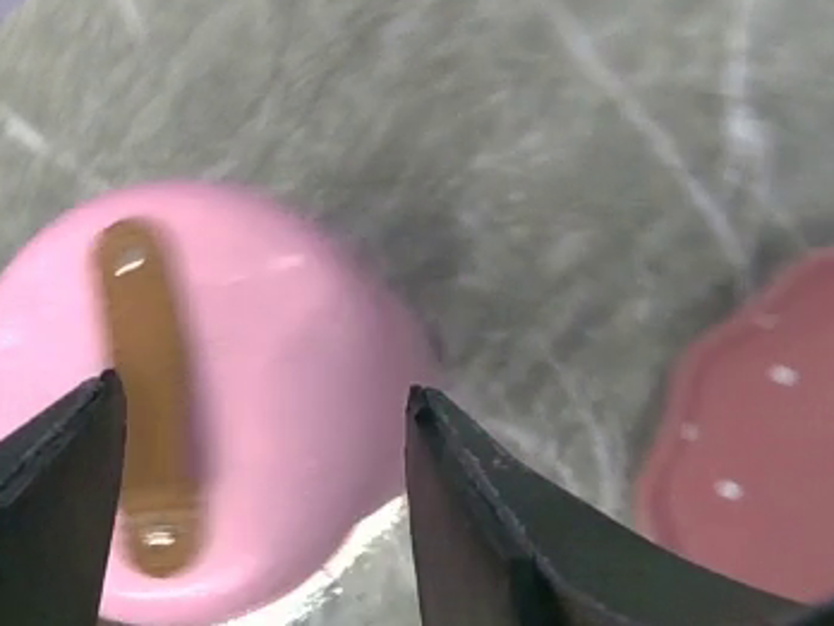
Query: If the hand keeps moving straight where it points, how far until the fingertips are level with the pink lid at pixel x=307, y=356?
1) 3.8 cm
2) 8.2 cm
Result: 1) 3.8 cm
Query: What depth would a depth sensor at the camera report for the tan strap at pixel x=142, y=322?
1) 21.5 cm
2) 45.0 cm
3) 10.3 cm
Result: 1) 21.5 cm
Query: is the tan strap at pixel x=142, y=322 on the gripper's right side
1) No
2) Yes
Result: 1) No
